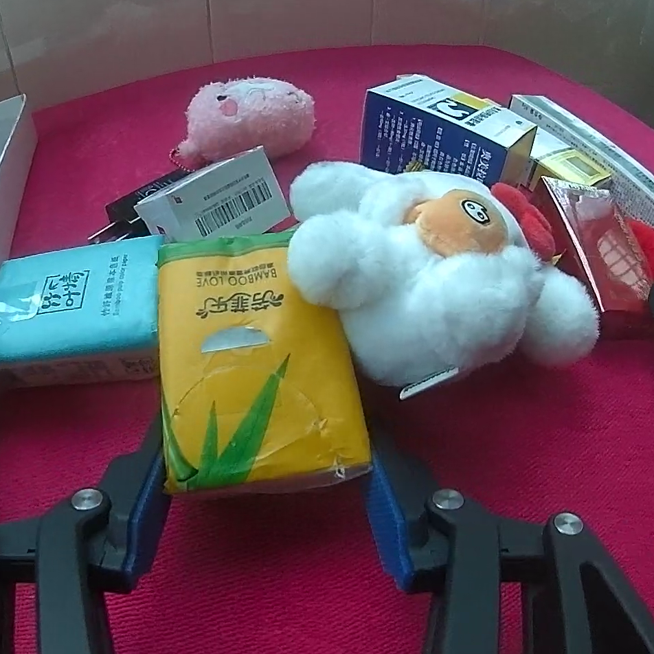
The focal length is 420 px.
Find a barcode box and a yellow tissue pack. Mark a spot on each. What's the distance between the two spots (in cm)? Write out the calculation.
Barcode box: pixel (218, 193), depth ≈ 15.4 cm
Yellow tissue pack: pixel (256, 358), depth ≈ 10.5 cm
Gap across the image ≈ 5.8 cm
Depth gap = 15.4 − 10.5 = 4.9 cm
Total distance = √(gap across the image² + depth gap²) = √(5.8² + 4.9²) = 7.6 cm
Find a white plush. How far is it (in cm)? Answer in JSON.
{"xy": [431, 262], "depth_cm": 9.9}
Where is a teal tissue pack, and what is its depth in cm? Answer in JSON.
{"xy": [67, 310], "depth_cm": 12.8}
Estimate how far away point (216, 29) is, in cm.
35.2
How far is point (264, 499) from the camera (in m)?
0.114
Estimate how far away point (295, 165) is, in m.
0.228
